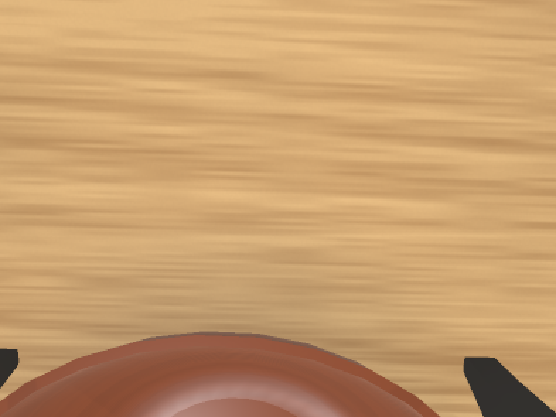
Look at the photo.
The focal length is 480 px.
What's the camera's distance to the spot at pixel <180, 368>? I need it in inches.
About 6.2 in
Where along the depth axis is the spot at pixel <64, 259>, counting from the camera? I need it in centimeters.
About 15.9 cm
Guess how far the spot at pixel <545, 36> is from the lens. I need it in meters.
About 0.135 m
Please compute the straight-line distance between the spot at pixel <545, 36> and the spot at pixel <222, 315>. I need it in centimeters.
About 13.3 cm
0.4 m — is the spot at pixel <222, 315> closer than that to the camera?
Yep
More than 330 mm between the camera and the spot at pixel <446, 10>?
Nope
